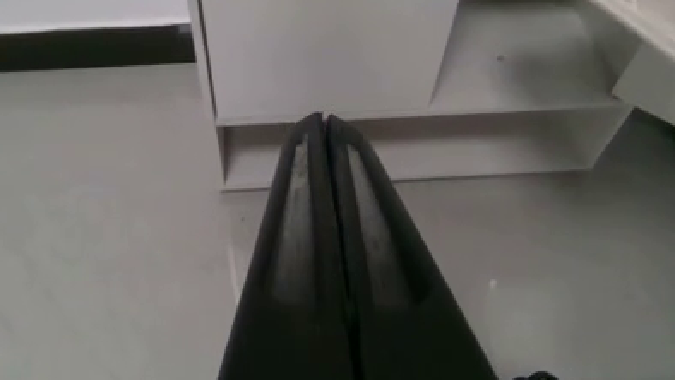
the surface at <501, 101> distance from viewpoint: 694 mm
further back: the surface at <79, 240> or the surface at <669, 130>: the surface at <669, 130>
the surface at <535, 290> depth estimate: 722 mm
